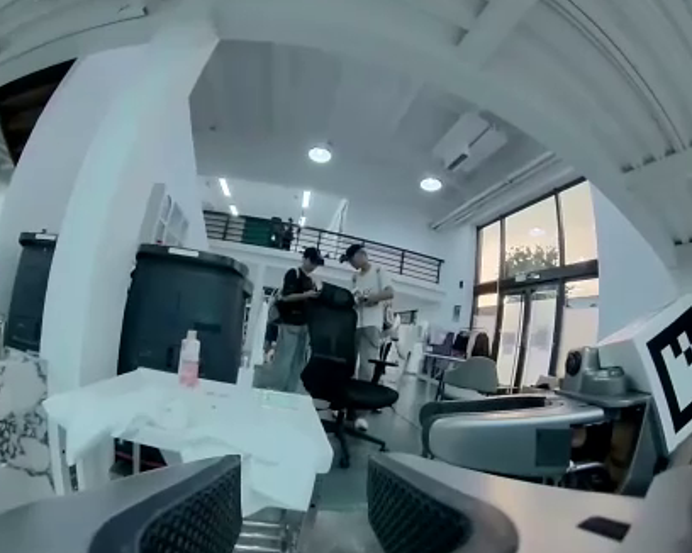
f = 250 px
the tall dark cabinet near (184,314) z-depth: 3 feet
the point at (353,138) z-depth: 19 feet
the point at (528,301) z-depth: 16 feet
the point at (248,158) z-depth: 19 feet
